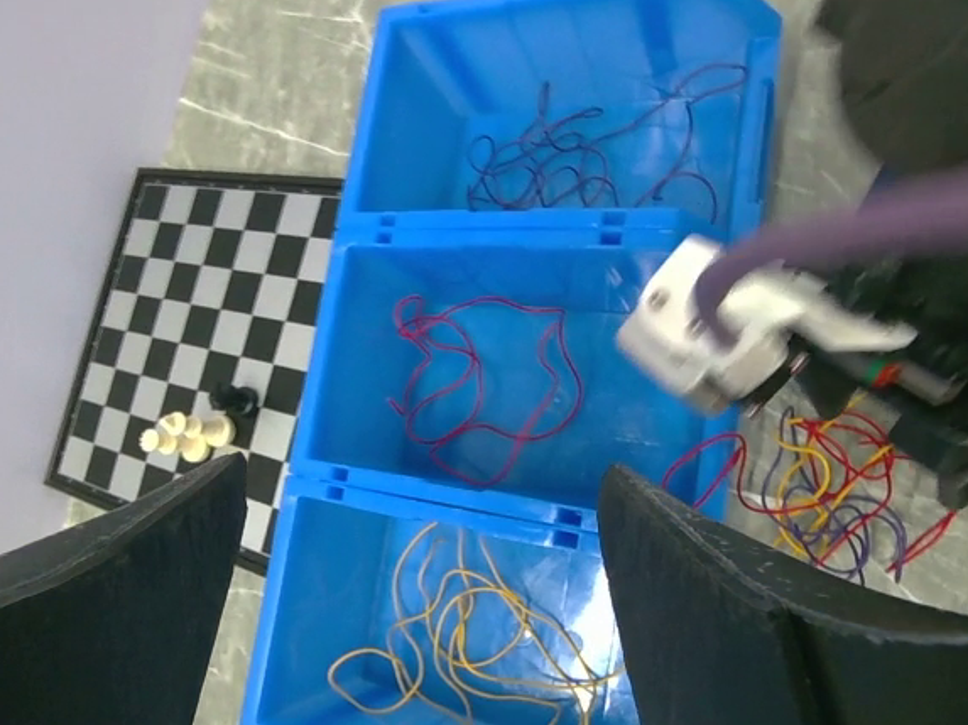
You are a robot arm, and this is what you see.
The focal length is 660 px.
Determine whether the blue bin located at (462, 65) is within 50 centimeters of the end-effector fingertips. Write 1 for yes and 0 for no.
1
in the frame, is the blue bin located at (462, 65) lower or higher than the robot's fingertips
higher
